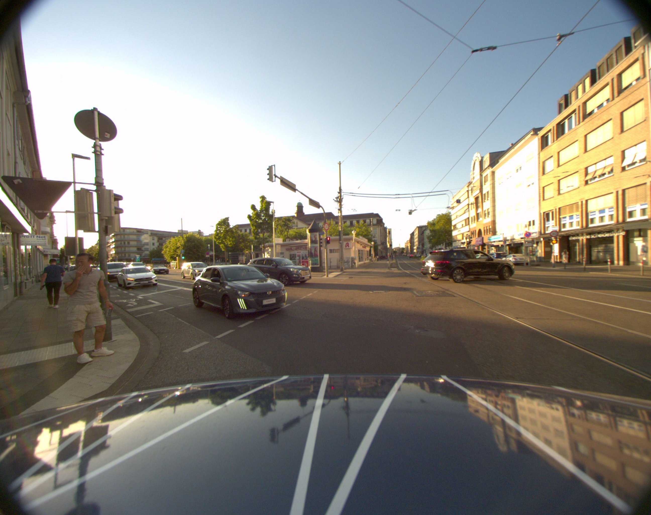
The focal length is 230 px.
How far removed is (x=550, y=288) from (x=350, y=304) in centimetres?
896

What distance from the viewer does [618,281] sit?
11598 mm

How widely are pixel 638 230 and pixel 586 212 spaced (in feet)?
17.2

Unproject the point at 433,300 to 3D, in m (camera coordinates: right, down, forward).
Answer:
(3.77, 1.43, 8.03)

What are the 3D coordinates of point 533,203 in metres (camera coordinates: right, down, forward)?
(27.74, -7.60, 30.69)

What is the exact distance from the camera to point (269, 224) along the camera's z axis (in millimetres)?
24061

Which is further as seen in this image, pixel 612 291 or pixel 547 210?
pixel 547 210

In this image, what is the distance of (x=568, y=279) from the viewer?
42.2 feet

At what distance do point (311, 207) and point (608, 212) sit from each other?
26189 millimetres

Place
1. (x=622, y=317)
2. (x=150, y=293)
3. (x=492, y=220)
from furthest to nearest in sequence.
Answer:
1. (x=492, y=220)
2. (x=150, y=293)
3. (x=622, y=317)

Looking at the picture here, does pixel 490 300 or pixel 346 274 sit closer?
pixel 490 300

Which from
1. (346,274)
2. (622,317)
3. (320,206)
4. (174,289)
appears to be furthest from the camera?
(346,274)

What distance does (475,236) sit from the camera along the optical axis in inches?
2073

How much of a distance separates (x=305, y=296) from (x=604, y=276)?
18.6m

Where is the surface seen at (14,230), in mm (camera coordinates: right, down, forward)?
(-13962, -1295, 10229)

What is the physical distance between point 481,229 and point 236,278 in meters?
55.0

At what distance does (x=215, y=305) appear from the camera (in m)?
6.61

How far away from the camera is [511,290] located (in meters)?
9.67

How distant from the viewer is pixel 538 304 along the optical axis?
699 centimetres

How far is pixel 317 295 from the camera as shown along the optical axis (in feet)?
32.7

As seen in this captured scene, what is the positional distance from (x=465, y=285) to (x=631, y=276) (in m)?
11.3

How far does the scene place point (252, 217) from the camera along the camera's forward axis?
24.0m
